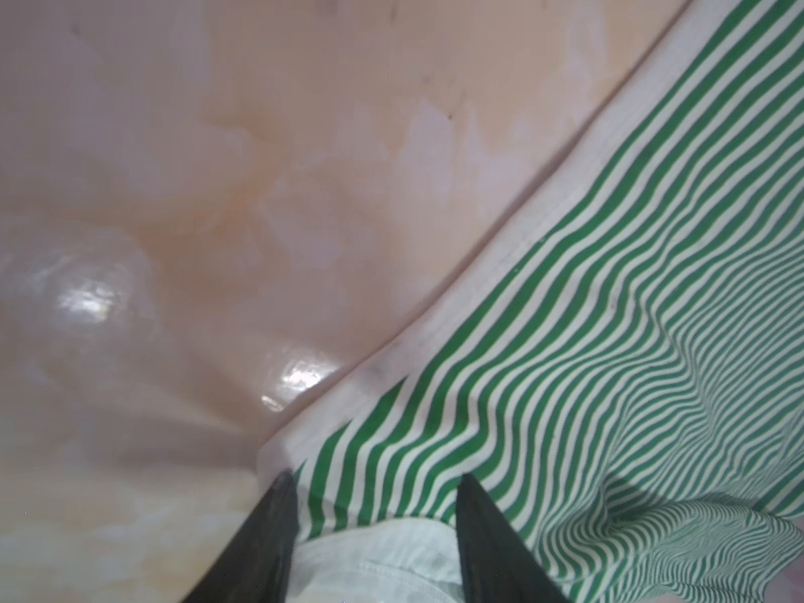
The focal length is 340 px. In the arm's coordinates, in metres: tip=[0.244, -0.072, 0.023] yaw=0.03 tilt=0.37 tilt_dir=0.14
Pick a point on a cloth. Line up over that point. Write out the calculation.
Cloth: pixel (635, 365)
Going straight down, the gripper lands at: (356, 454)
Gap right in the image ~ 0.127 m
Gap up in the image ~ 0.001 m
Image right, in the arm's axes = (cos(yaw), sin(yaw)) = (cos(0.03), sin(0.03)) = (1.000, 0.030)
Image up, in the arm's axes = (-sin(yaw), cos(yaw)) = (-0.030, 1.000)
Move = gap right * image right + gap up * image up = 0.127 * (1.000, 0.030) + 0.001 * (-0.030, 1.000) = (0.127, 0.005) m
New position = tip + move = (0.244, -0.072) + (0.127, 0.005) = (0.371, -0.067) m
Distance to move = sqrt(0.127**2 + 0.005**2) = 0.127 m
Already lined up (within 0.02 m)? 0.127 >= 0.02, so no
